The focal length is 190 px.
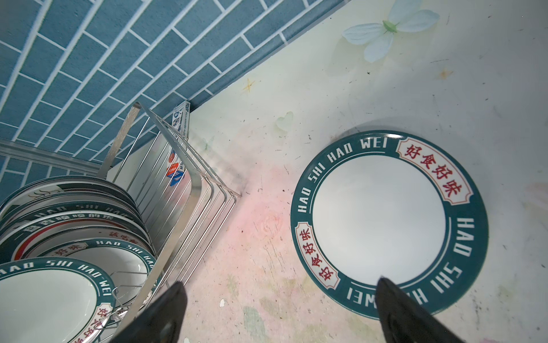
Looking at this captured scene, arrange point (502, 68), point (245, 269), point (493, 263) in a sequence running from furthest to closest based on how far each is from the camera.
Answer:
point (245, 269) → point (502, 68) → point (493, 263)

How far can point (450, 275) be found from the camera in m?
0.166

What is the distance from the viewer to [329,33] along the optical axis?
32.1cm

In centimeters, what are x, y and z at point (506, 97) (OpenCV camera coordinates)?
(22.4, -7.7, 18.9)

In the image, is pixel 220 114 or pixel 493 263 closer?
pixel 493 263

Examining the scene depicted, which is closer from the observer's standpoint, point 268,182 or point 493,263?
point 493,263

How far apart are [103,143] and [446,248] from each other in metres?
0.840

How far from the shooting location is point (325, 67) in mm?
309

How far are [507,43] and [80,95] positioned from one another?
0.737 metres

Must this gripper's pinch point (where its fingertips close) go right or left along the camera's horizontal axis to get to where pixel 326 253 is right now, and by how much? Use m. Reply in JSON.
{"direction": "right", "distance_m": 0.058}

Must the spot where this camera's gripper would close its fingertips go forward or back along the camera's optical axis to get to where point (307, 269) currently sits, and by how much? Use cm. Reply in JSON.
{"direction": "forward", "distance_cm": 13.1}

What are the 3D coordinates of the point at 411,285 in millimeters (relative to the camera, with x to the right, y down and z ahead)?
(125, 93, 181)

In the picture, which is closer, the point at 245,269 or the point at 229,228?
the point at 245,269

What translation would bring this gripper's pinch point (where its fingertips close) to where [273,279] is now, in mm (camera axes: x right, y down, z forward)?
(-7, 80, 175)

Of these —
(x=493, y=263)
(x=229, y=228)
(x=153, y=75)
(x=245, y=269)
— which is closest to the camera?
(x=493, y=263)

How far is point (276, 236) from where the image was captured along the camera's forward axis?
0.283 metres

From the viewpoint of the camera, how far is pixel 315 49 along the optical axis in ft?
1.078

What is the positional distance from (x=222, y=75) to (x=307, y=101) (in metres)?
0.249

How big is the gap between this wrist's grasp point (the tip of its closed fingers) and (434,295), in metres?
0.161

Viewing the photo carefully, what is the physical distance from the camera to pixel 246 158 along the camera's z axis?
0.350m

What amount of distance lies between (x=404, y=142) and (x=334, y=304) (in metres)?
0.187

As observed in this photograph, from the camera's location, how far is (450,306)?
0.175m

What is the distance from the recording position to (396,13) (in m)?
0.269

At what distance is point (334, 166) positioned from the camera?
0.246 m

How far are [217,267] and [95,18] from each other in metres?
0.437

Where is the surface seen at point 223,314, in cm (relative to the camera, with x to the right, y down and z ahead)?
(-8.5, 19.5, 29.7)

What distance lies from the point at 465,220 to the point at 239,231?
0.907 feet
